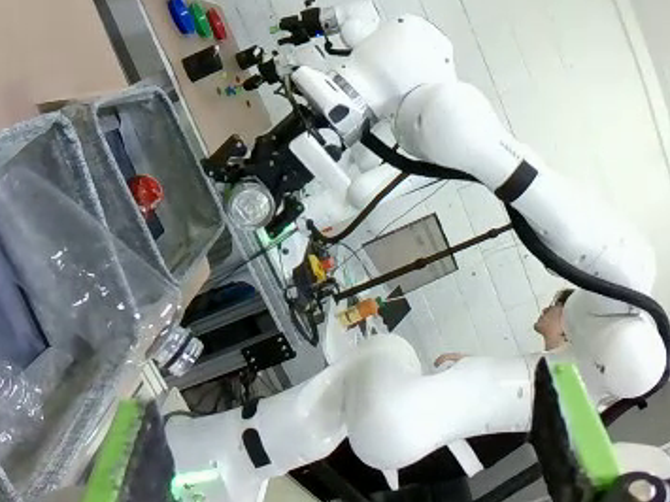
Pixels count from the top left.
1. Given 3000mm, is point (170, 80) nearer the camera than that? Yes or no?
Yes
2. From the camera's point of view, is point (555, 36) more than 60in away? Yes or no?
Yes
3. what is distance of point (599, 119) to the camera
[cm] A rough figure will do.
Looks like 335cm.
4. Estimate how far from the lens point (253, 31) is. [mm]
3335mm from the camera.
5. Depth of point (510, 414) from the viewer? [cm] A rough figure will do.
About 86cm from the camera.
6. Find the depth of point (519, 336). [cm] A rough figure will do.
The depth is 359cm.
